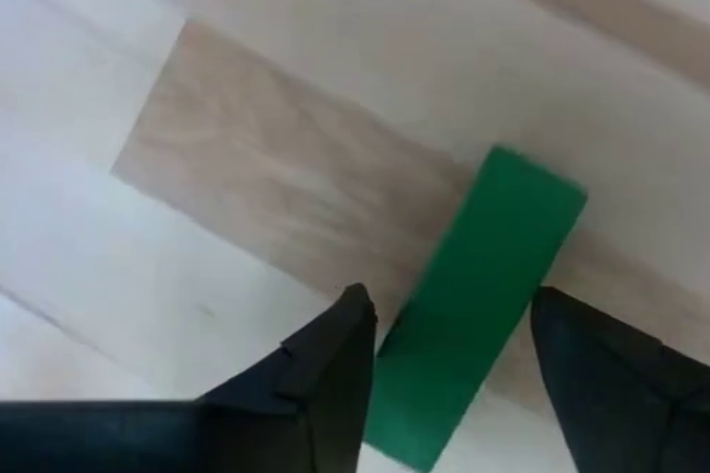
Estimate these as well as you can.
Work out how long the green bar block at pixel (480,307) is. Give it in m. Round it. 0.07 m
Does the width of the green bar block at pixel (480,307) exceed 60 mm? No
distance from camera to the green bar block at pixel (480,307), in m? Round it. 0.10 m
